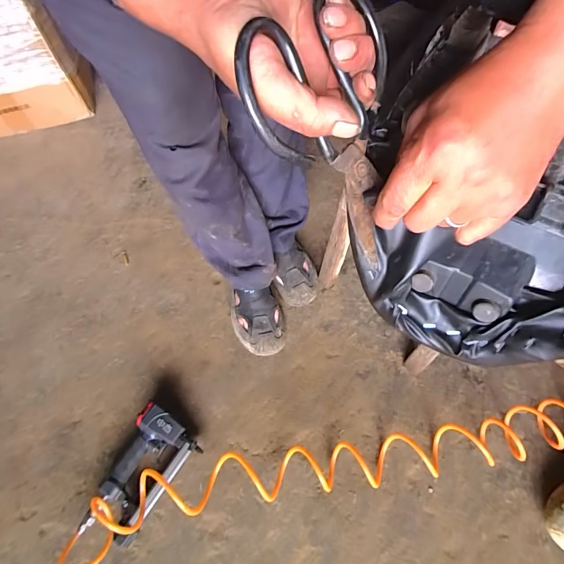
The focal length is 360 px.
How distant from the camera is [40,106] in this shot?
1155mm

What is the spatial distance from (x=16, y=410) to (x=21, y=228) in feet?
1.691

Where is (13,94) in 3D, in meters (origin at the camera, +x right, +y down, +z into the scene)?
(-0.820, -0.573, 1.102)

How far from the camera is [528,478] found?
0.668 m

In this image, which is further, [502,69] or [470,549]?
[470,549]

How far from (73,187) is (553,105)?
1176mm

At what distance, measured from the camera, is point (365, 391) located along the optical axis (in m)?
0.757

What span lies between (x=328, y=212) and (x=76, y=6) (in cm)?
75.2

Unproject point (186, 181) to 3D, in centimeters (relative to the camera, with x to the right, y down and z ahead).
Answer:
(-14.6, -15.3, 55.0)

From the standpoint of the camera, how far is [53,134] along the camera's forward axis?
3.907ft

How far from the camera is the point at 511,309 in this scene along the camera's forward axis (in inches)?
11.61

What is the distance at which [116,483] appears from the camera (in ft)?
2.144

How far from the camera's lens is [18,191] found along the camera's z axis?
1.082 metres

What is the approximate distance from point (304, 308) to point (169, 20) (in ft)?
2.245

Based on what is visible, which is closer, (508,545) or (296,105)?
(296,105)

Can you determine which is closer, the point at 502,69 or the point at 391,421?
the point at 502,69

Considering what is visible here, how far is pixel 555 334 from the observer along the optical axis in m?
0.277

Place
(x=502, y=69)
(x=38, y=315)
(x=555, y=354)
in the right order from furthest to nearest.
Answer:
1. (x=38, y=315)
2. (x=555, y=354)
3. (x=502, y=69)

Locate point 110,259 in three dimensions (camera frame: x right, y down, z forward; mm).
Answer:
(-449, -59, 944)

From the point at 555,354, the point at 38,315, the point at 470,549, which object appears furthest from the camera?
the point at 38,315

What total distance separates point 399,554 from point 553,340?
543mm

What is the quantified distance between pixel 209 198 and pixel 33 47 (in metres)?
0.885

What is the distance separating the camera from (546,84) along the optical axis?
203mm
